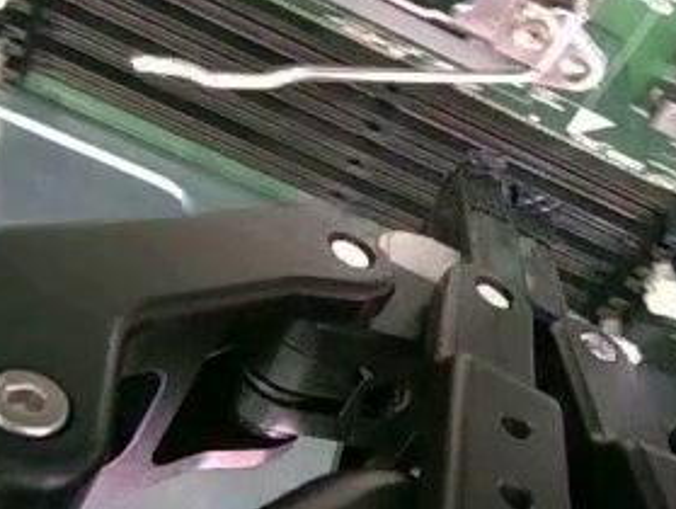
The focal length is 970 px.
Looking at point (88, 61) and point (219, 386), what sits nearer the lens is point (219, 386).
Point (587, 255) sits 21.1 centimetres from the camera.
The straight-line distance between point (369, 187) and point (633, 202) is 5.7 centimetres.
When point (369, 187) and point (480, 316) are compared by camera distance, the farther is point (369, 187).
Going straight from point (587, 255) to point (480, 316) covers 10.7 centimetres.
A string stretched from point (219, 386) to point (88, 61) would measure 11.5 centimetres.
In camera coordinates, point (633, 202) has a depth of 19.9 centimetres.
